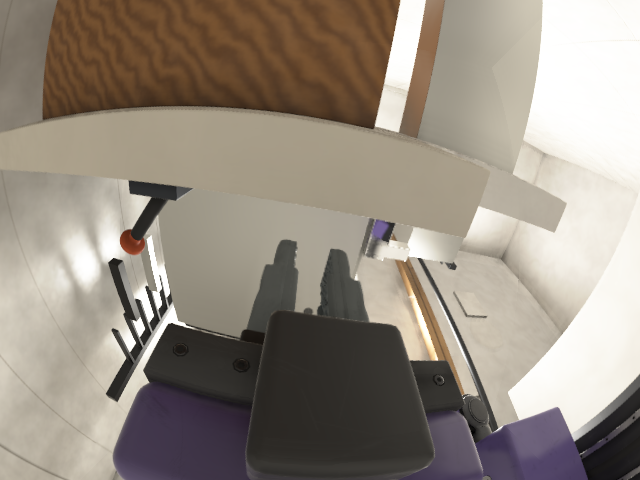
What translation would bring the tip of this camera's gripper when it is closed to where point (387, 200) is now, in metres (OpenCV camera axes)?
(0.054, -0.043, 0.018)

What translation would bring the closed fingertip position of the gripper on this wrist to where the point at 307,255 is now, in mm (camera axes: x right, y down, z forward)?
(-28, 28, 536)

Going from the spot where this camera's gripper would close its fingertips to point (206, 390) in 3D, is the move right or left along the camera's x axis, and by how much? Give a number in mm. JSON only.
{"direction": "left", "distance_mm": 21}

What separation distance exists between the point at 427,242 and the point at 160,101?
292.6cm

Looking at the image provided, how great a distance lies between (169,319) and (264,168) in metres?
2.00

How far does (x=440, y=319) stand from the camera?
324.7 centimetres

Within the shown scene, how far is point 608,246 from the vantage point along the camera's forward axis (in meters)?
2.35

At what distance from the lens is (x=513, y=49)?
1.201ft

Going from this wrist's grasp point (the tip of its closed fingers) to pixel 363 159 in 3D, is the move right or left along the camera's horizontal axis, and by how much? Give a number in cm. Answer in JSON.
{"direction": "right", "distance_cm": 3.5}

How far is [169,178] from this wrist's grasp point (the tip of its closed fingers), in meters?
0.13

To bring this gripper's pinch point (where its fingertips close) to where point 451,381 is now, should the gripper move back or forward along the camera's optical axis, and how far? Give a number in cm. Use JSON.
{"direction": "back", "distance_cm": 9.0}

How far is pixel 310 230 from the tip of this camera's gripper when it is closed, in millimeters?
501

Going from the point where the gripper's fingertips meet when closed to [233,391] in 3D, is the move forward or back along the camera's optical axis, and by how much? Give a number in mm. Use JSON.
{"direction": "back", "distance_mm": 105}

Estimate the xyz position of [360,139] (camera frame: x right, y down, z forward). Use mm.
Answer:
(26, -65, 156)

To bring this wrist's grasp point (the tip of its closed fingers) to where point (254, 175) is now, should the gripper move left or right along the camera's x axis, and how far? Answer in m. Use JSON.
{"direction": "left", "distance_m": 0.039}

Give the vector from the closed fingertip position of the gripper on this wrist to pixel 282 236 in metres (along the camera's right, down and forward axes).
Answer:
(-0.093, -0.024, 0.510)

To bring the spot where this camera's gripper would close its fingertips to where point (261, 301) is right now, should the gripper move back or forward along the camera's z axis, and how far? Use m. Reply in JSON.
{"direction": "back", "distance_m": 0.060}

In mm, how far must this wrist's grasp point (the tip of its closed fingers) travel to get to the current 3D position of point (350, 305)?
55

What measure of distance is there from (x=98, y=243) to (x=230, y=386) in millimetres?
1280

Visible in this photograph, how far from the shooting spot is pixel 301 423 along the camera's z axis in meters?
0.03
